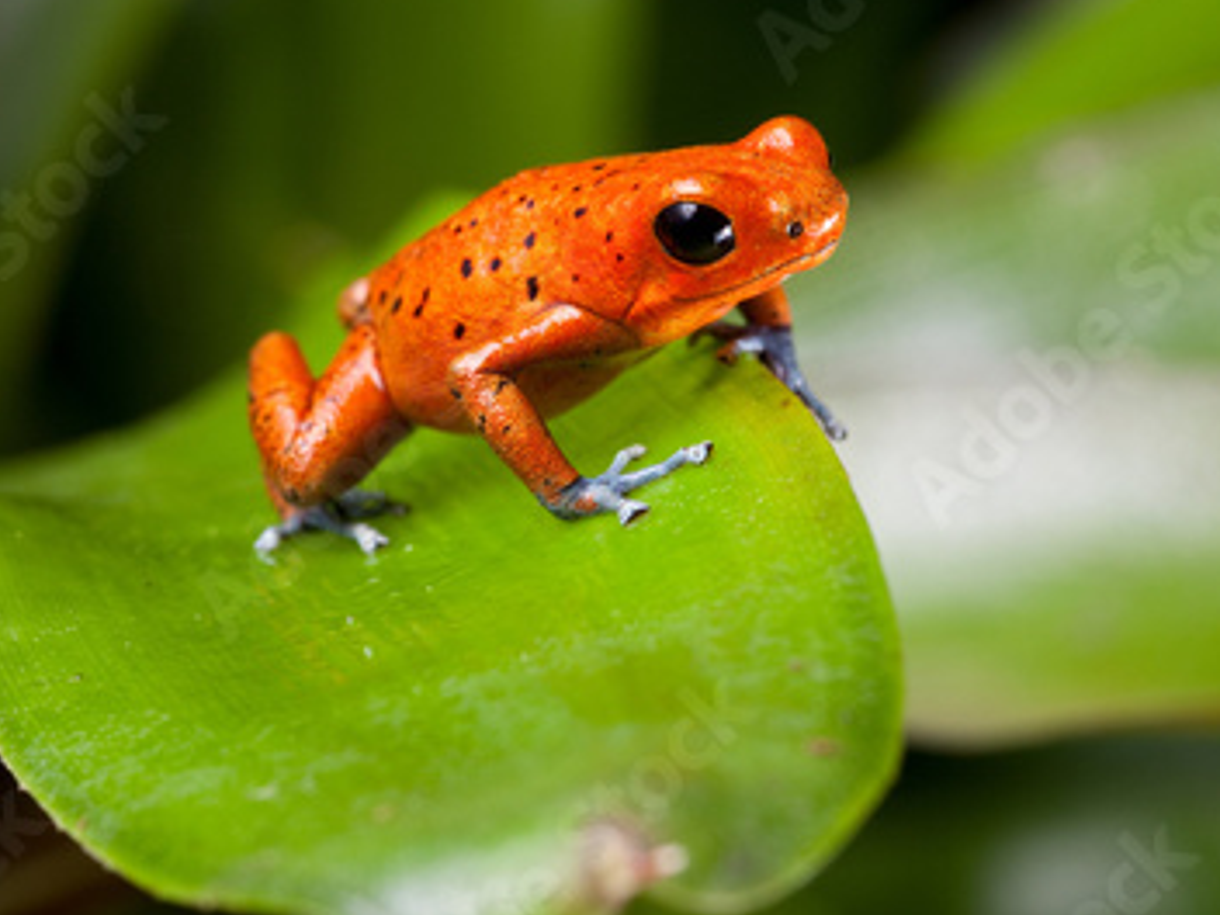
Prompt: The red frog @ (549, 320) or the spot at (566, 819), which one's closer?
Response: The spot at (566, 819)

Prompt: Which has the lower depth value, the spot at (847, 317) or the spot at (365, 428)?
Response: The spot at (365, 428)

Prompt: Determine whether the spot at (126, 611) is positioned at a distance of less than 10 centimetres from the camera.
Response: Yes

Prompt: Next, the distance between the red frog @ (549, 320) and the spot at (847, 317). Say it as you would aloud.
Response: Three centimetres

